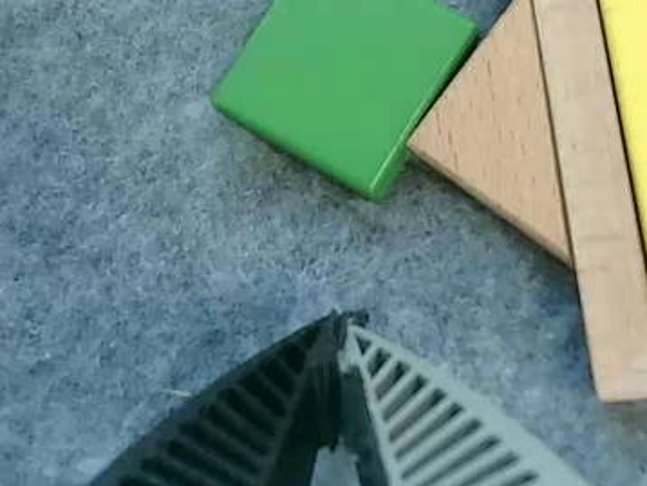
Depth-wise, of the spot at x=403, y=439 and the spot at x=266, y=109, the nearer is the spot at x=403, y=439.
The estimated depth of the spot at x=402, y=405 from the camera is 11 cm.
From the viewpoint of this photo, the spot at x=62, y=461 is 16 cm away.
